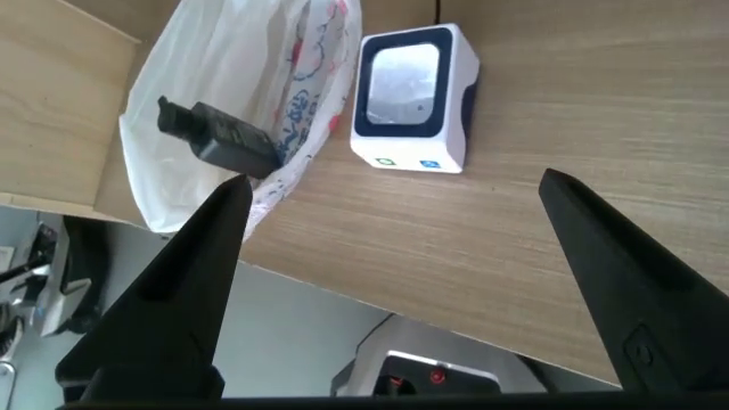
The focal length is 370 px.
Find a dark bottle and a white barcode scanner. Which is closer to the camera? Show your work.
Dark bottle: pixel (229, 142), depth ≈ 39.3 cm
White barcode scanner: pixel (418, 63), depth ≈ 31.3 cm
Compare the depths: 31.3 < 39.3
Closer to the camera: white barcode scanner
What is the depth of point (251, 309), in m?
1.438
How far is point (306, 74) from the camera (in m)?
0.461
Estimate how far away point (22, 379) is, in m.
2.188
